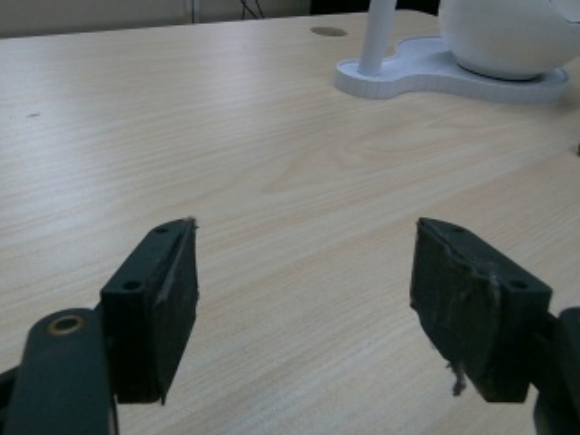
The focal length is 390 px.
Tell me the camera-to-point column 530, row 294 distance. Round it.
Roughly 7 cm from the viewpoint.

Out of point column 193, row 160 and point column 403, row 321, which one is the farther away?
I think point column 193, row 160.

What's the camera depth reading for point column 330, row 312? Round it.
Roughly 16 cm.

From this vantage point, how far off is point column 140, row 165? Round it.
About 22 cm from the camera.

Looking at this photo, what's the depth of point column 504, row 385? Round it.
About 7 cm.

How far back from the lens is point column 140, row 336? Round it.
Depth: 7 cm.

